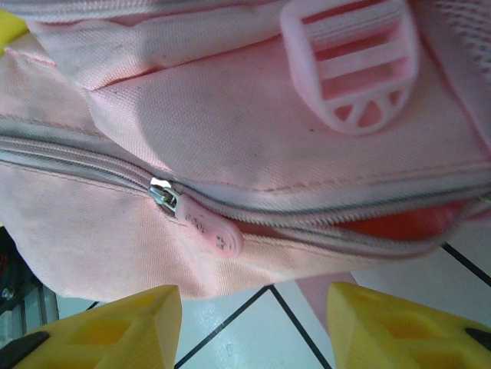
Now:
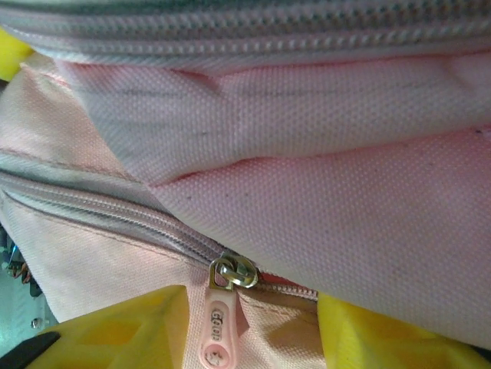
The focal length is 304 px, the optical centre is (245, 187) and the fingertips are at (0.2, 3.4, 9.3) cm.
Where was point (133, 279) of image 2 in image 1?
[90, 212]
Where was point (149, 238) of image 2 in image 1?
[101, 178]
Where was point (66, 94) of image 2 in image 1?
[39, 69]
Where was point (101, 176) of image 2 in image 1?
[66, 131]
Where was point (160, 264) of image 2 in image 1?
[110, 197]
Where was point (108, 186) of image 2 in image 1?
[71, 139]
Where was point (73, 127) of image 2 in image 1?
[46, 93]
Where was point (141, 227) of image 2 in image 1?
[96, 170]
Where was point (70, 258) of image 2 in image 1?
[41, 201]
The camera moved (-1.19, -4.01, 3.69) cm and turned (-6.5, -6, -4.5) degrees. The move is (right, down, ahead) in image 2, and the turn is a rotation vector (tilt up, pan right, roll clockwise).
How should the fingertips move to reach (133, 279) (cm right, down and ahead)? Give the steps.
Same point in image 1: (90, 212)
Lens distortion: small
Without the rotation = (90, 212) rotated by (6.5, 6, 4.5) degrees = (128, 167)
Parallax in y = 167 - 279 = -112 px
Pixels from centre = 167 - 187 = -20 px
Depth = (focal length × move down - pixels from centre × move ahead) / parallax = (304 × (-4.01) - (-20) × 3.69) / (-112) = (-1219.04 - (-73.8)) / (-112) = -1145.24 / (-112) = 10.2 cm
Right of the camera = (x - centre x) × depth / focal length = (133 - 245) × 10.2 / 304 = -3.8 cm
Down from the camera = (y - centre y) × depth / focal length = (279 - 187) × 10.2 / 304 = 3.1 cm
From the fingertips = (right, down, depth) - fingertips = (-3.8, 3.1, 10.2) - (0.2, 3.4, 9.3) = (-4.0, -0.3, 0.9) cm
Between the fingers? maybe
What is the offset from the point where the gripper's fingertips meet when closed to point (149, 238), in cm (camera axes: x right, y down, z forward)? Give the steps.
Same point in image 1: (101, 178)
Lens distortion: small
Without the rotation = (101, 178) rotated by (6.5, 6, 4.5) degrees = (139, 135)
Parallax in y = 135 - 238 = -103 px
Pixels from centre = 135 - 187 = -52 px
Depth = (focal length × move down - pixels from centre × move ahead) / parallax = (304 × (-4.01) - (-52) × 3.69) / (-103) = (-1219.04 - (-191.88)) / (-103) = -1027.16 / (-103) = 10.0 cm
Right of the camera = (x - centre x) × depth / focal length = (149 - 245) × 10.0 / 304 = -3.2 cm
Down from the camera = (y - centre y) × depth / focal length = (238 - 187) × 10.0 / 304 = 1.7 cm
From the fingertips = (right, down, depth) - fingertips = (-3.2, 1.7, 10.0) - (0.2, 3.4, 9.3) = (-3.4, -1.7, 0.7) cm
Between the fingers? maybe
